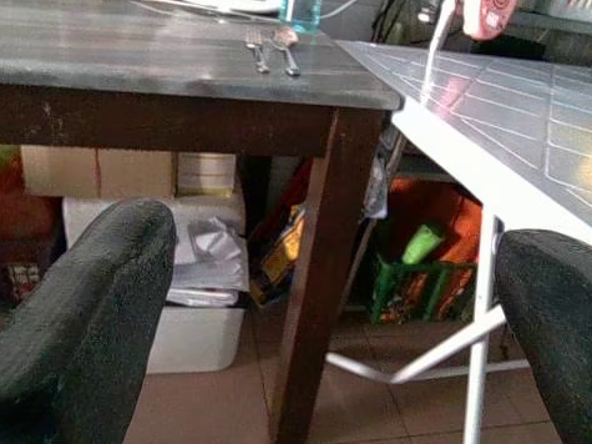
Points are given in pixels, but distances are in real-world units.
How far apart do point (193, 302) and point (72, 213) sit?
1.116 feet

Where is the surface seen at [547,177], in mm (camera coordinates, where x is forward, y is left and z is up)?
(418, -212, 38)

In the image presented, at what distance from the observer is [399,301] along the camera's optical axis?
1.231m

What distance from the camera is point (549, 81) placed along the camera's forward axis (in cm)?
80.1

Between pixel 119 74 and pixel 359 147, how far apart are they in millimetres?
291

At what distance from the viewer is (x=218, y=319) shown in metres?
1.013

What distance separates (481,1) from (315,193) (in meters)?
0.445

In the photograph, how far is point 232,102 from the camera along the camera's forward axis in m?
0.558

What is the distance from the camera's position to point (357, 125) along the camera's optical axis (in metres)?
0.605

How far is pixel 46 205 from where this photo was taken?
108.6 centimetres

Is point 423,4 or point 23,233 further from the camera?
point 23,233

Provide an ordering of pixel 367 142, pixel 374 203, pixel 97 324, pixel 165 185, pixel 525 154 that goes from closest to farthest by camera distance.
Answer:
pixel 97 324 → pixel 525 154 → pixel 367 142 → pixel 374 203 → pixel 165 185

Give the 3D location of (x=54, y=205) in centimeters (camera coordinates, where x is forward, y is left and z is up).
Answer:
(109.3, 52.4, 3.8)

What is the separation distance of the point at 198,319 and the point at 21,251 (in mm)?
455

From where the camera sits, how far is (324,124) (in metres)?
0.607

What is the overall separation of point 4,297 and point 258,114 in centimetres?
92.4

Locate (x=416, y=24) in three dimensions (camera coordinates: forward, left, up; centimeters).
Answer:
(105.3, -25.7, 42.3)

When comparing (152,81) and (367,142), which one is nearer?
(152,81)

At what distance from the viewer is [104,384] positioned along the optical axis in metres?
0.069

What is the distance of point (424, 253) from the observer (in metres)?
1.129

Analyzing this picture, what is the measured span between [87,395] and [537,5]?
109.7 cm

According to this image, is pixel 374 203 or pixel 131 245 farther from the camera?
pixel 374 203

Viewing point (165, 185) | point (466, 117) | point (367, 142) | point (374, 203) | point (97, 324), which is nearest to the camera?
point (97, 324)
